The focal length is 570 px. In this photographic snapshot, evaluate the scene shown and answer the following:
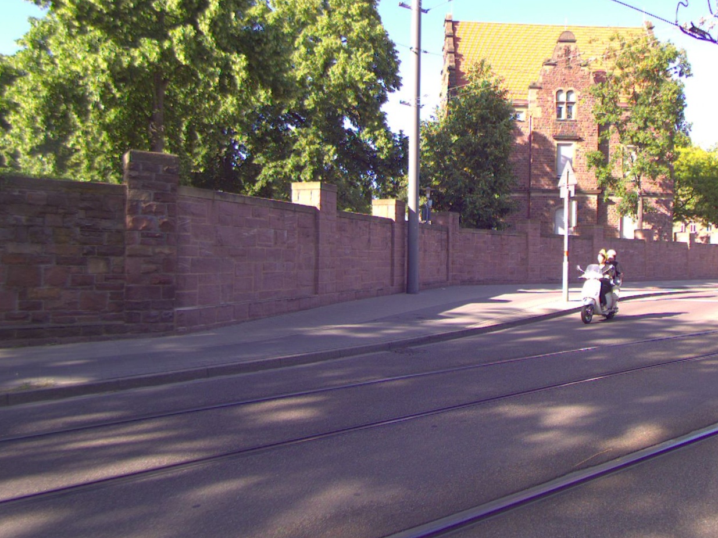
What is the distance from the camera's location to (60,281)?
8.82m

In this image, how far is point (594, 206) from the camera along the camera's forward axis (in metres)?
42.4

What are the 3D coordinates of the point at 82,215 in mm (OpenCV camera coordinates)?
(-4069, -777, 8947)

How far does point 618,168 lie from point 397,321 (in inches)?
1493

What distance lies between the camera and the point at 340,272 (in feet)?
46.6

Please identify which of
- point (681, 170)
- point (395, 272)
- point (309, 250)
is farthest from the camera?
point (681, 170)

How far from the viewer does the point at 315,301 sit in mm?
13056

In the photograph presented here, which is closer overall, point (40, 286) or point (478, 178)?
point (40, 286)

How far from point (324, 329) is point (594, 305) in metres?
6.60

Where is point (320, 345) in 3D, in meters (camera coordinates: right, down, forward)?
(-0.54, 1.07, 8.47)

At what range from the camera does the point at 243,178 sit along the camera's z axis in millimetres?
43804

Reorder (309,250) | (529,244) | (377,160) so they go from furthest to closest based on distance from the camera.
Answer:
1. (377,160)
2. (529,244)
3. (309,250)

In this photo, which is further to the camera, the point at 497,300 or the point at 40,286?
the point at 497,300

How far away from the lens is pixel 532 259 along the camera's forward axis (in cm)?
2392

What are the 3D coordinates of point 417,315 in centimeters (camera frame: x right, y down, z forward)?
(120, 91, 1160)

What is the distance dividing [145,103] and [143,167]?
1075 cm

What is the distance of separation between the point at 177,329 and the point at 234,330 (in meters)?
0.88

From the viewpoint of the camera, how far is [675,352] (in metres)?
8.37

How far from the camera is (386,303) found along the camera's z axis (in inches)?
522

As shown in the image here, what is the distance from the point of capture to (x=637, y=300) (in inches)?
660

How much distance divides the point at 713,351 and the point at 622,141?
1508 inches

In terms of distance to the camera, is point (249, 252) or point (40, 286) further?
point (249, 252)

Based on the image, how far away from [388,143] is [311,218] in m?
20.2
